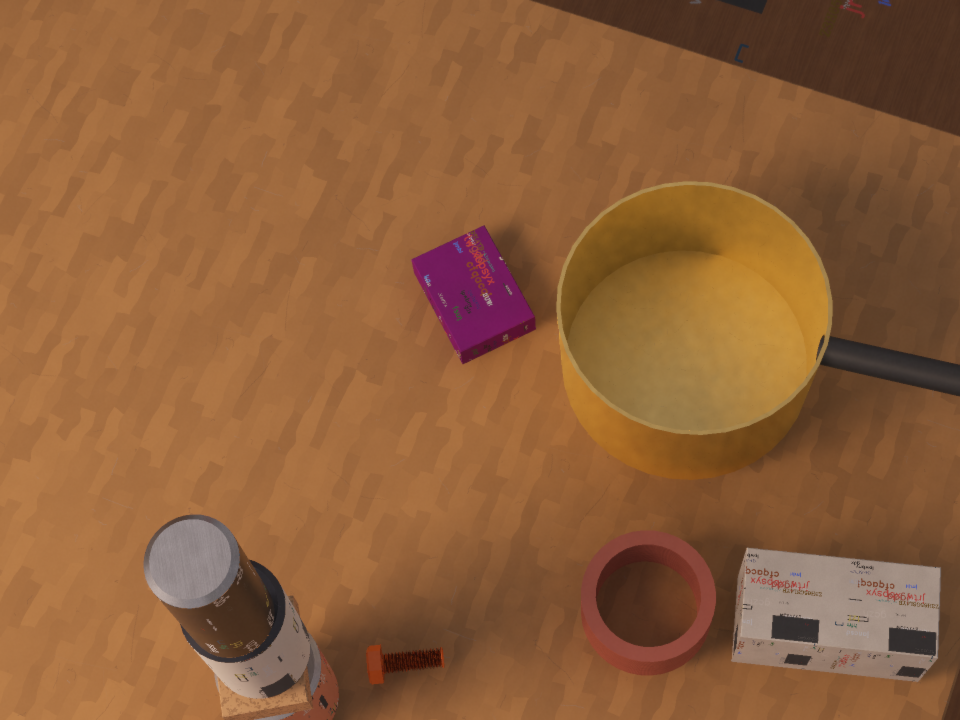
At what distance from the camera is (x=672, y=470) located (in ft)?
4.625

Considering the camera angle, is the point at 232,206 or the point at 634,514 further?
the point at 232,206

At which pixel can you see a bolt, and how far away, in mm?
[399,662], 1372 mm

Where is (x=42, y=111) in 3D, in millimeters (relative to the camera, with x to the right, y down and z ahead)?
(-369, -210, 1575)

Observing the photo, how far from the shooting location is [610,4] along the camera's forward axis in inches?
102.55

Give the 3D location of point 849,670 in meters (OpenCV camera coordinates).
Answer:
(0.268, 0.226, 1.357)

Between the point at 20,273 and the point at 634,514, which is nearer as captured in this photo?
the point at 634,514

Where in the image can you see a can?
(209, 585)

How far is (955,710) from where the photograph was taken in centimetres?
222.9

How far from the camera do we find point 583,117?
1547mm

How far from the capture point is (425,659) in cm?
137.0

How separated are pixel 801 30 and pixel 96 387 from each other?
1407 millimetres

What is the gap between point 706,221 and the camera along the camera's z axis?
1444 millimetres

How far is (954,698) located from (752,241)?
3.279ft

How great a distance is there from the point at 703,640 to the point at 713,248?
1.039 feet

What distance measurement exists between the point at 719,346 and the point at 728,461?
109 millimetres

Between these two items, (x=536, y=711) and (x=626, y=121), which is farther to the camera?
(x=626, y=121)

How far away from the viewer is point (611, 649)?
4.385 feet

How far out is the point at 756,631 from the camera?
1.301 metres
